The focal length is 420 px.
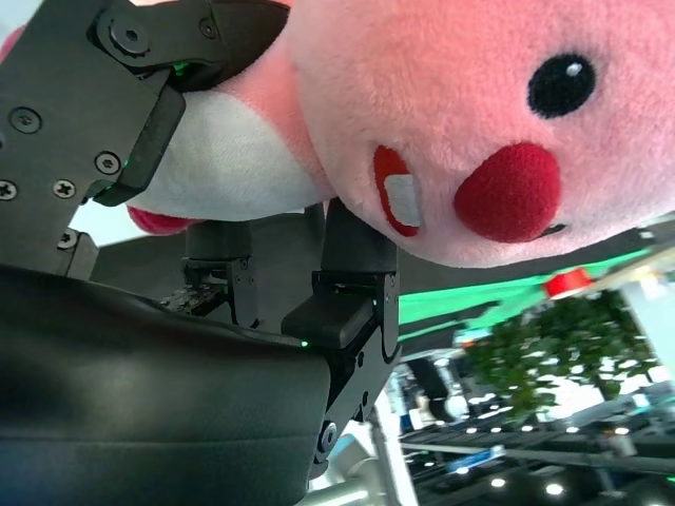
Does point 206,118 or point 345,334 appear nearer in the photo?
point 206,118

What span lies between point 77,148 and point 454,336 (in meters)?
1.38

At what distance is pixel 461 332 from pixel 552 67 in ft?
4.46

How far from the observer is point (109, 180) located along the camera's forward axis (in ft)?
0.23

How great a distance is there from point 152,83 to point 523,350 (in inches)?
158.29

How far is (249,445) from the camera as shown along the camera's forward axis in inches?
2.68

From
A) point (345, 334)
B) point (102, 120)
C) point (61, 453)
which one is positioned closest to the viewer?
point (61, 453)

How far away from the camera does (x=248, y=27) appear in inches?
3.41

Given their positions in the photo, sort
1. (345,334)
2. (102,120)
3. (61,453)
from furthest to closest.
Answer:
(345,334), (102,120), (61,453)

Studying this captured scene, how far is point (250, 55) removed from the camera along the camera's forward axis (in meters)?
0.09

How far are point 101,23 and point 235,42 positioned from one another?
0.03m

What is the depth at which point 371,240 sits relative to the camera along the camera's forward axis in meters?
0.13

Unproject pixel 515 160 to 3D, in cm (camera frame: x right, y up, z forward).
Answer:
(3.0, 1.6, 7.2)

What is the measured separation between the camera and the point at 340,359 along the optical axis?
0.11 meters

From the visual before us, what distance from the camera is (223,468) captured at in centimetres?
6.5

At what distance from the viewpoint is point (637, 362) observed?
131.95 inches

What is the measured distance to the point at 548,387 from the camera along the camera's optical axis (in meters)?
3.52

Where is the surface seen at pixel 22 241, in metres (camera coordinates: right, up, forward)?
(-0.048, 0.002, 0.062)

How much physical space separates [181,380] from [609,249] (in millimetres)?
1041

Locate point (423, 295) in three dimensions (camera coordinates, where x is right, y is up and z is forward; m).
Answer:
(0.156, -0.075, 0.786)

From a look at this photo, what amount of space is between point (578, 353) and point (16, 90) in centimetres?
411.2

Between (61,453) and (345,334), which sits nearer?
(61,453)
